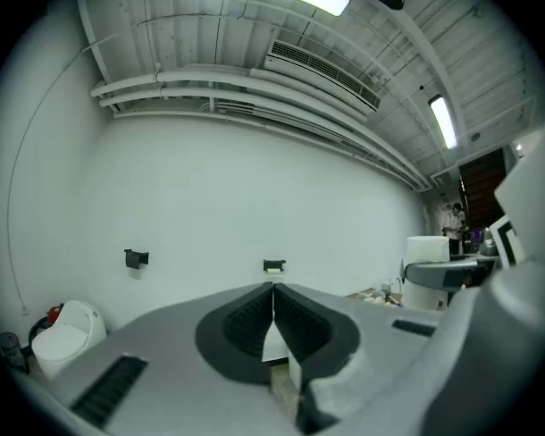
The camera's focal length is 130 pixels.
Could you estimate how far point (375, 255) is from the camera in m? A rough figure will do.
=> 1.6 m
Range to point (207, 152) in m? A rough figure will do.
=> 1.1 m
How far does point (355, 188) lie from the point of view of this shot in m? A rough figure will do.
=> 1.6 m
Is point (357, 171) nearer the camera than point (321, 252) is? (yes/no)
=> no
Distance from point (207, 152) to point (321, 252) in m? A rough figure will do.
=> 1.5 m
